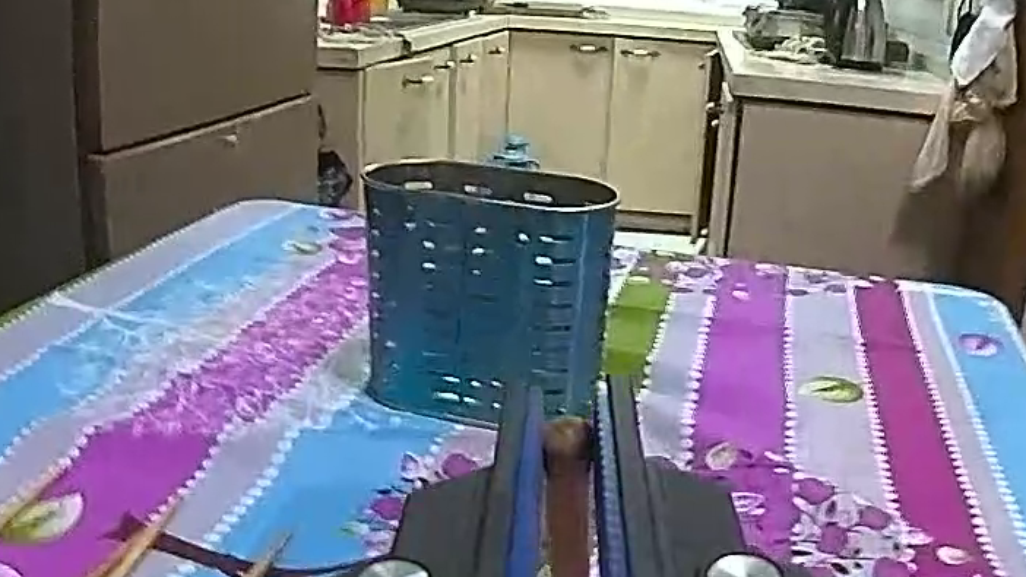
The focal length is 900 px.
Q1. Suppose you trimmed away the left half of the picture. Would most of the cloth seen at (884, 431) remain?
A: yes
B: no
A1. A

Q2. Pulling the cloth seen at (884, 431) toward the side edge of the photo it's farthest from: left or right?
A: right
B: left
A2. B

